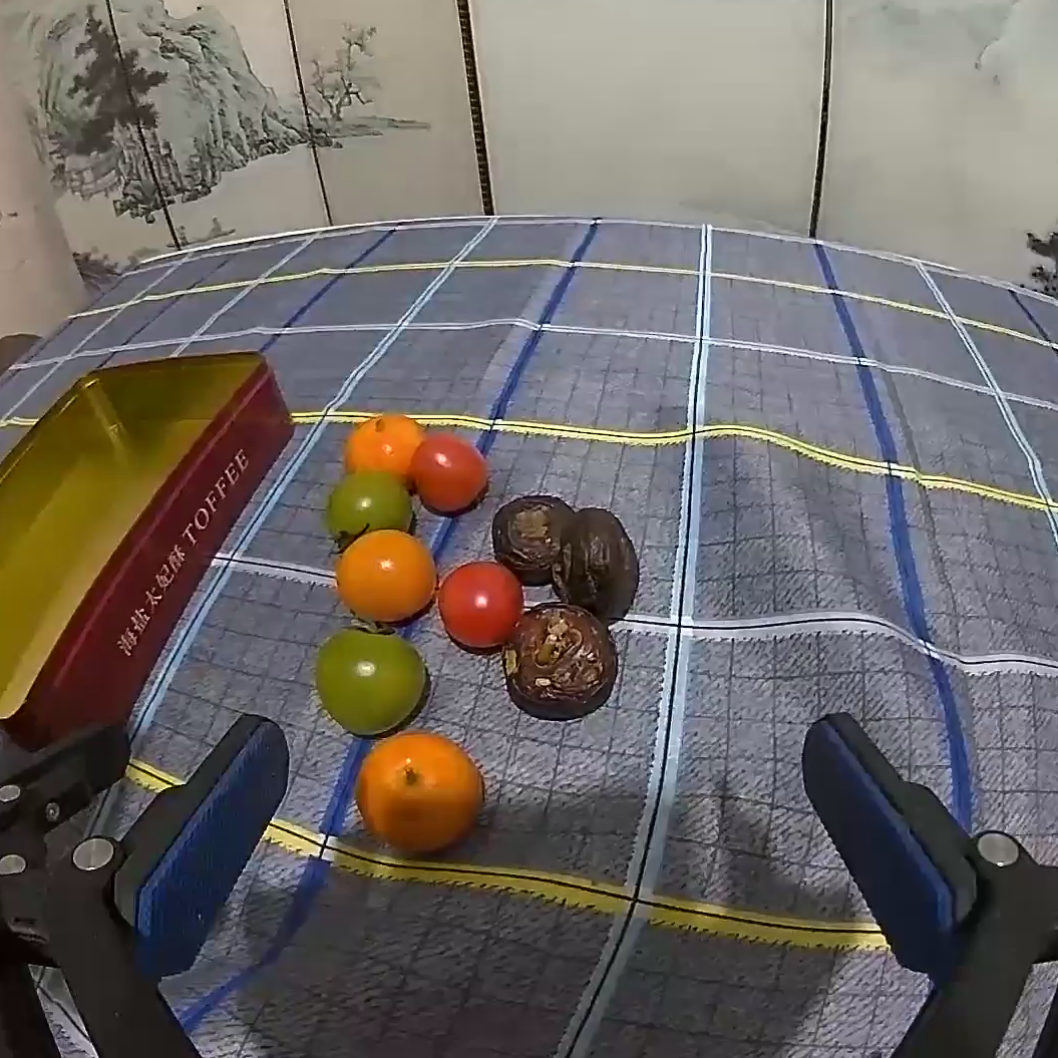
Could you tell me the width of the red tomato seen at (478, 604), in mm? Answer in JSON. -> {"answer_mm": 31}
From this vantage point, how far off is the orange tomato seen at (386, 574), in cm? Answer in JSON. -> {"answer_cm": 22.0}
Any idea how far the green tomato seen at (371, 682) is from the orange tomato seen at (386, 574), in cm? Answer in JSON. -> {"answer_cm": 4.6}
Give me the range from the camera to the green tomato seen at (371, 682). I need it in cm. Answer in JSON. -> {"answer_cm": 18.8}
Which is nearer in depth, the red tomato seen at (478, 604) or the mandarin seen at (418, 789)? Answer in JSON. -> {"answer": "mandarin"}
